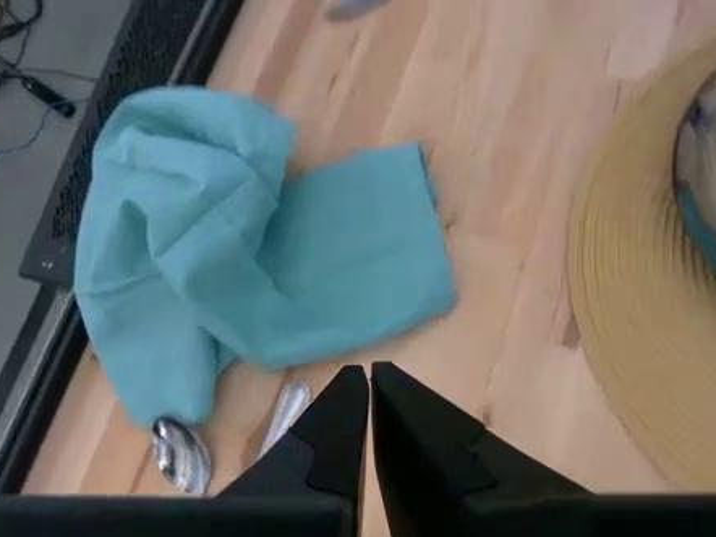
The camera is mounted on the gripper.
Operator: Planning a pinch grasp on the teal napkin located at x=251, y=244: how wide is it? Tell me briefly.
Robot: 27.9 centimetres, roughly.
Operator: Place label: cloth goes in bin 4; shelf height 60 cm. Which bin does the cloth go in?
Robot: Bin 4
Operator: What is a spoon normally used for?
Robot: A spoon is normally used for eating, stirring or serving food.
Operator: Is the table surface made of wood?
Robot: Yes, the table surface is wooden.
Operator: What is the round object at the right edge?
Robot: A straw hat
